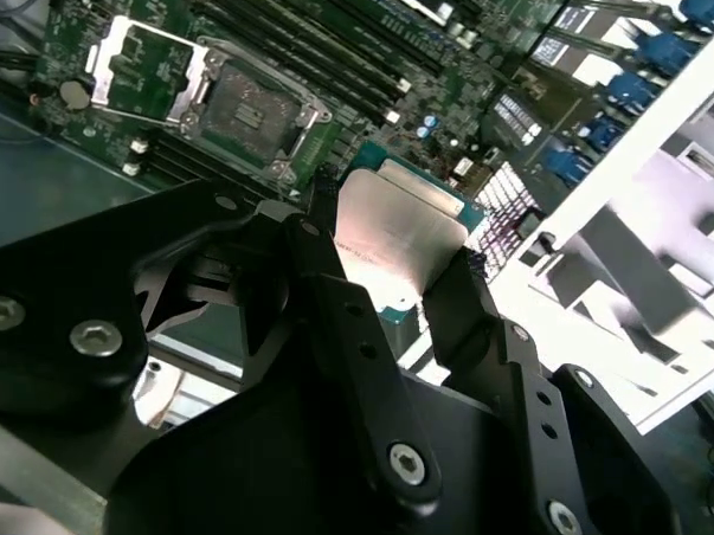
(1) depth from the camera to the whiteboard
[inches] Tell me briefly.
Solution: I don't see a whiteboard.
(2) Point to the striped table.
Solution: No striped table in view, so I can't say.
